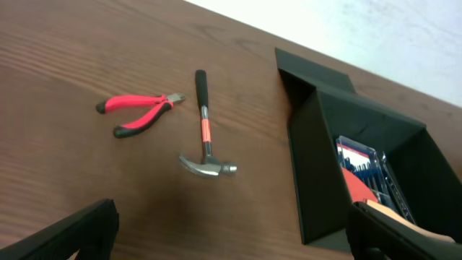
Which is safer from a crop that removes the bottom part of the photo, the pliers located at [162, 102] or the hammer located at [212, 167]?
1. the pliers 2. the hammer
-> 1. the pliers
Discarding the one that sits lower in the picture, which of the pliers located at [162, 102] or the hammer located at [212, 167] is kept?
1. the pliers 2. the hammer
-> 1. the pliers
